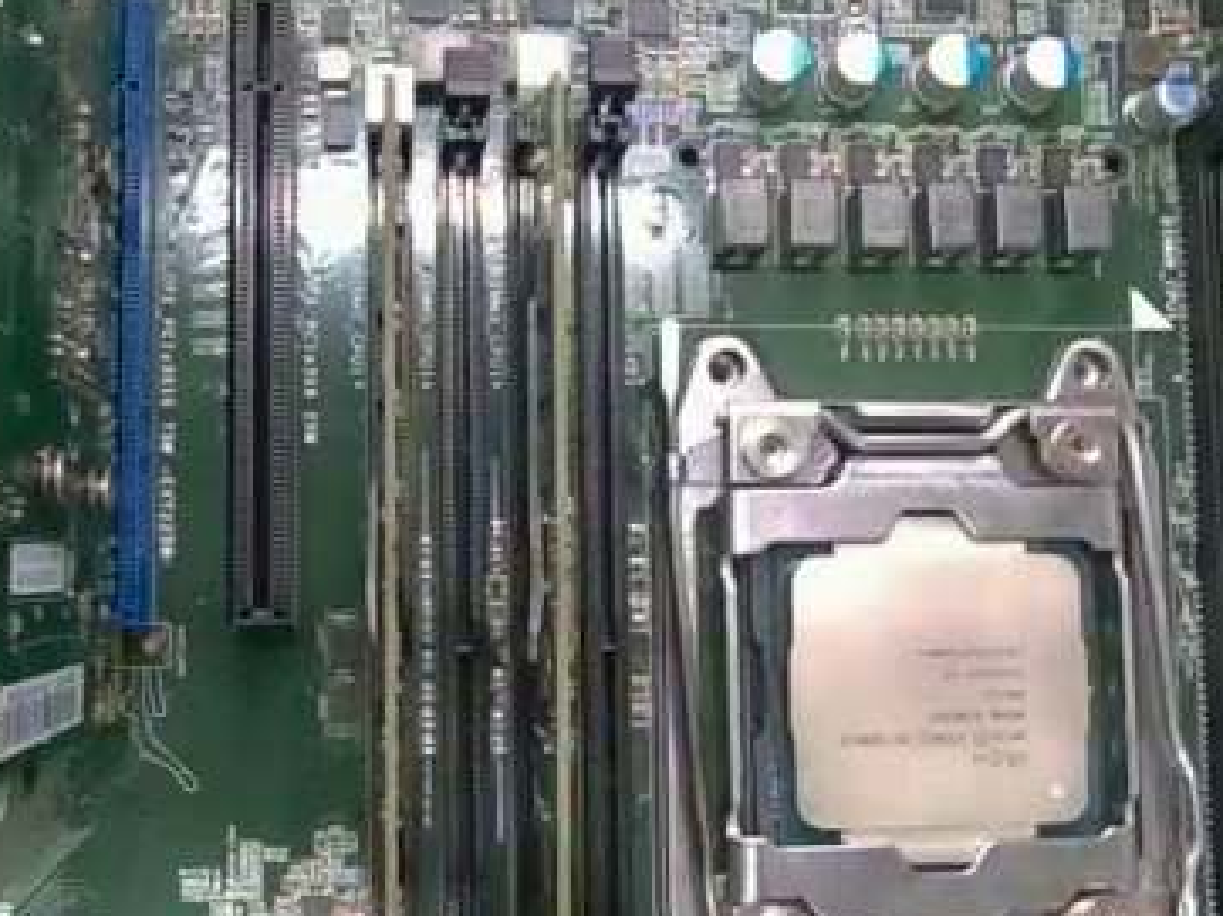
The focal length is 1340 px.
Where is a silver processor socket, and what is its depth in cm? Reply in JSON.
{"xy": [930, 677], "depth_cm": 19.0}
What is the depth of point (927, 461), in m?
0.195
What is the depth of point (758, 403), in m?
0.195
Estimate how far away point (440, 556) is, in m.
0.192
